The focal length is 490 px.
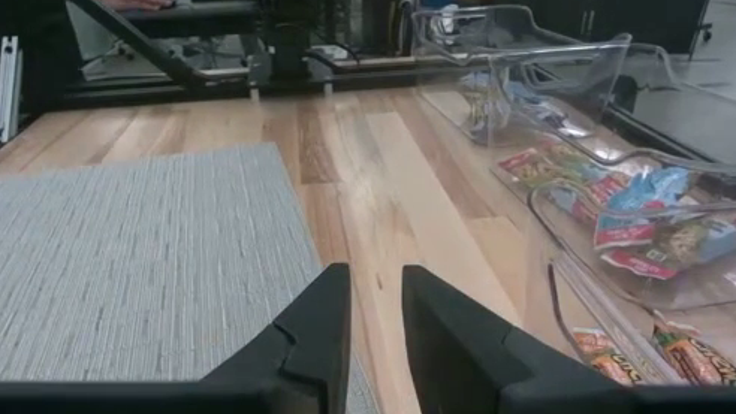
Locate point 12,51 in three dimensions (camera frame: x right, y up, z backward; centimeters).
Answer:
(-46.7, 20.4, -59.6)

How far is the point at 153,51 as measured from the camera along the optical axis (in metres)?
0.637

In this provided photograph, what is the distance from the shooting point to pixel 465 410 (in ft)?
0.231

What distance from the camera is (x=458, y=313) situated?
81 millimetres

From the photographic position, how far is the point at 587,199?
1.349 feet

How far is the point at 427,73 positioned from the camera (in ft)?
2.407

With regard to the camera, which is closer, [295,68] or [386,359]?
[386,359]

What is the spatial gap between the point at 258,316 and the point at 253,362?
0.259m

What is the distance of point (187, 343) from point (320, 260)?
0.113 m

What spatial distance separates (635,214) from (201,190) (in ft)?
1.195

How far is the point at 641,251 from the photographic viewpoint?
361 mm

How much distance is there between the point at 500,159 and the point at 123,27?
505mm

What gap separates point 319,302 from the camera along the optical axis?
0.083 m

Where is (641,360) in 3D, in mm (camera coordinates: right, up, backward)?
(147, -83, -275)

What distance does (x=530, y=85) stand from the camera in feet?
1.814

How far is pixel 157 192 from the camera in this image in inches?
17.83

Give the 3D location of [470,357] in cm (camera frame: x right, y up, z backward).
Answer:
(1.4, -2.0, -6.7)

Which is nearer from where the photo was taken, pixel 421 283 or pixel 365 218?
pixel 421 283

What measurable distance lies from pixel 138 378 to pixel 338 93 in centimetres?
51.8

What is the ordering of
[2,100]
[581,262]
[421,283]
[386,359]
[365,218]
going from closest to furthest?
[421,283] → [386,359] → [581,262] → [365,218] → [2,100]

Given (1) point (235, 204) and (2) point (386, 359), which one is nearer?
(2) point (386, 359)

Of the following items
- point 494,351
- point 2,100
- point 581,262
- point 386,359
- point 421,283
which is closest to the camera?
point 494,351

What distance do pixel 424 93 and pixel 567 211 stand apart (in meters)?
0.336
